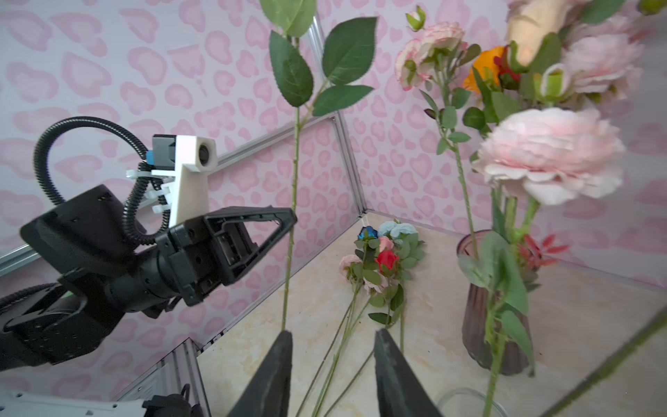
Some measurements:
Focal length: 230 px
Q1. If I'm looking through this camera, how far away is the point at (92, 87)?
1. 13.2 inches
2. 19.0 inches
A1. 2. 19.0 inches

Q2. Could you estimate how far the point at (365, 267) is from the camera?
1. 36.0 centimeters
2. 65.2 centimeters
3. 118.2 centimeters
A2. 2. 65.2 centimeters

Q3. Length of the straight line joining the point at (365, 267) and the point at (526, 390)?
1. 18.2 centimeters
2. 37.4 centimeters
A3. 2. 37.4 centimeters

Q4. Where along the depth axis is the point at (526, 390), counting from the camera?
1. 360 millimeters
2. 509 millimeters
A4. 1. 360 millimeters

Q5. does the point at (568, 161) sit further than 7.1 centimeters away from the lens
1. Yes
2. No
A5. 1. Yes

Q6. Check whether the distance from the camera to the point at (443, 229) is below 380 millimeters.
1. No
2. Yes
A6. 1. No

